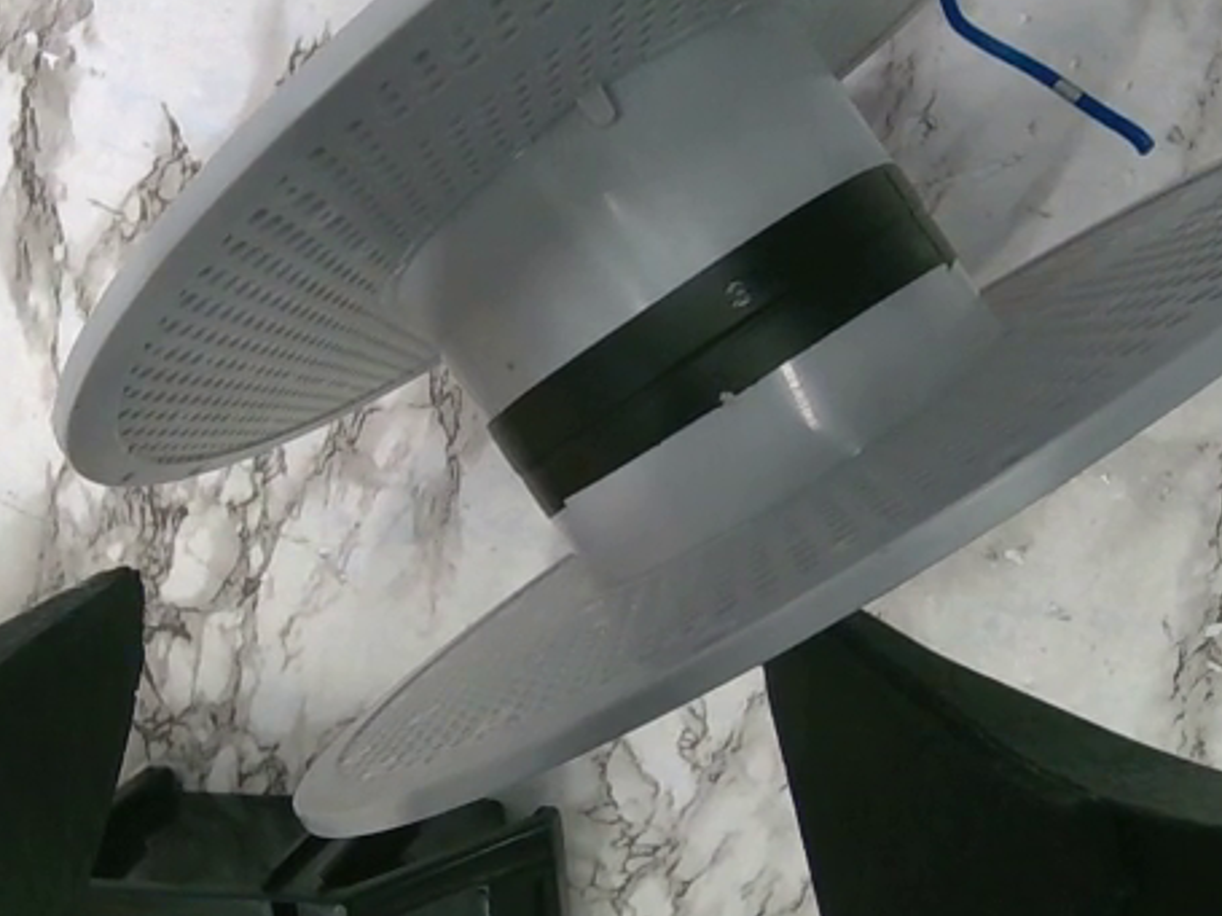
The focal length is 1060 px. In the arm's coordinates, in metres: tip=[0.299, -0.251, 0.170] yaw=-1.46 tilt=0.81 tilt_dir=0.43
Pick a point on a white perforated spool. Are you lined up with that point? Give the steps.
White perforated spool: pixel (1215, 283)
Spot straight below the gripper: (644, 470)
Offset right in the picture ~ 0.086 m
Offset up in the picture ~ 0.041 m
Picture right, in the arm's axes = (cos(yaw), sin(yaw)) = (cos(-1.46), sin(-1.46)) = (0.111, -0.994)
Picture up, in the arm's axes = (-sin(yaw), cos(yaw)) = (0.994, 0.111)
Move = offset right * picture right + offset up * picture up = 0.086 * (0.111, -0.994) + 0.041 * (0.994, 0.111) = (0.050, -0.081) m
Goal = tip + move = (0.299, -0.251) + (0.050, -0.081) = (0.349, -0.332) m
Distance to move = sqrt(0.050**2 + (-0.081)**2) = 0.095 m
Lined up (within 0.02 m)? 0.095 >= 0.02, so no
